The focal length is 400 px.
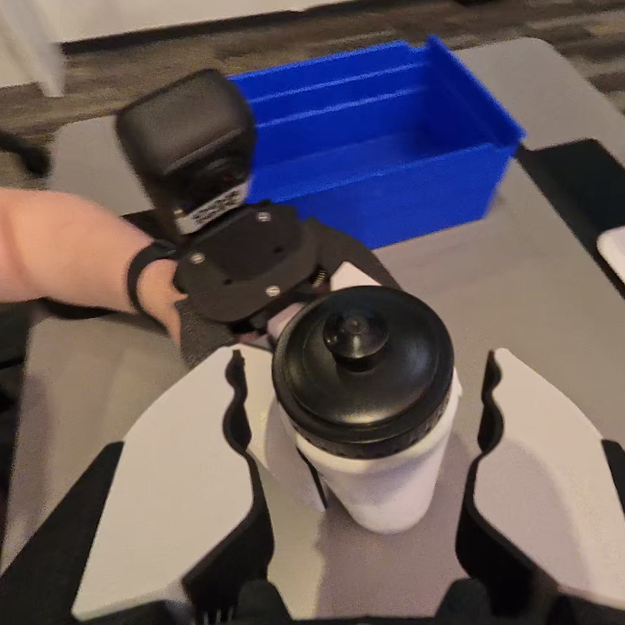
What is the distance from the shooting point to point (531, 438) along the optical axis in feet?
0.261

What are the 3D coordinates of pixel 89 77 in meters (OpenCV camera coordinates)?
(-1.087, -1.151, 2.450)

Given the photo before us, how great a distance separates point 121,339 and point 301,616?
303 millimetres

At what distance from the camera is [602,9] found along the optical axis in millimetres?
2403

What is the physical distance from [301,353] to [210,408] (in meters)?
0.046

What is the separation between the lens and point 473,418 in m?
0.321

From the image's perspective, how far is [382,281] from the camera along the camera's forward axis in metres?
0.215

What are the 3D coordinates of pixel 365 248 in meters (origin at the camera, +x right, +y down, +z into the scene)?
(0.031, -0.032, 0.223)

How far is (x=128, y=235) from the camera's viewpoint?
0.372 meters

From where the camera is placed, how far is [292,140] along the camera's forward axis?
0.544m

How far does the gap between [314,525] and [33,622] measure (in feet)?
0.876

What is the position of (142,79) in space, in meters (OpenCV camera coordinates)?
(-0.811, -1.135, 2.385)

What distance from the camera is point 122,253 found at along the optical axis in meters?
0.359

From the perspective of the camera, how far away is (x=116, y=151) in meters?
0.626

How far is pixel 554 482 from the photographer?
68mm
